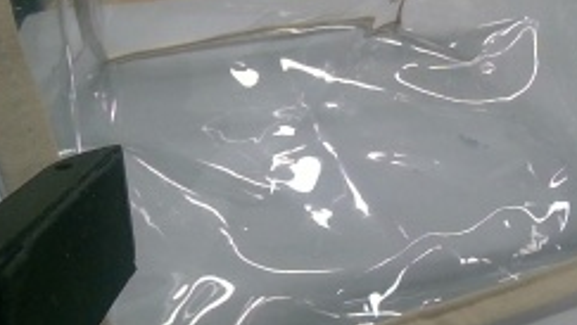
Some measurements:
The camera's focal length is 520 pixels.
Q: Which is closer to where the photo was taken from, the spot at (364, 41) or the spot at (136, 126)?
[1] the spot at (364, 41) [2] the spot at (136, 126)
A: [2] the spot at (136, 126)
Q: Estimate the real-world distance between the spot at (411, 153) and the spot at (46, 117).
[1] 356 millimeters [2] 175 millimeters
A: [2] 175 millimeters
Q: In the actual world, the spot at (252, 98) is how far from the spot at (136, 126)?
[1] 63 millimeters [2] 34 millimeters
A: [1] 63 millimeters
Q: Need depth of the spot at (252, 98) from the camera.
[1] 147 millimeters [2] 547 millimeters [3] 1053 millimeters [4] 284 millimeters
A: [4] 284 millimeters
